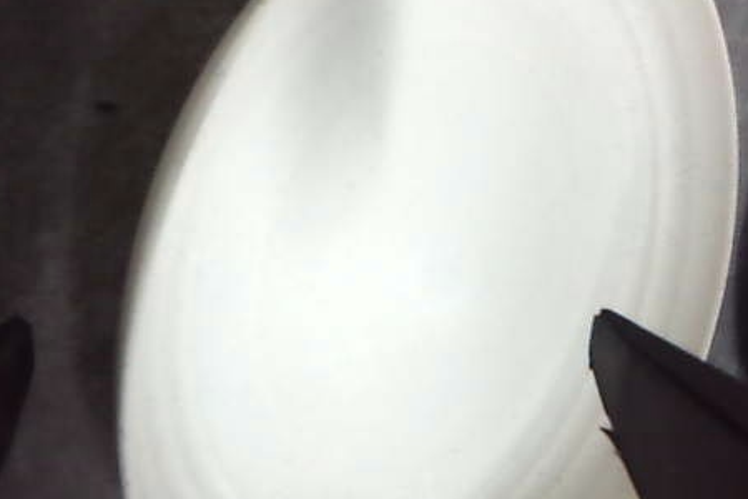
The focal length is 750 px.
Before approaching the white plate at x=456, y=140, the arm must first move 1.4 inches to the right and 0.2 inches up.
The fingertips would come level with the white plate after a forward move of 3.1 inches.
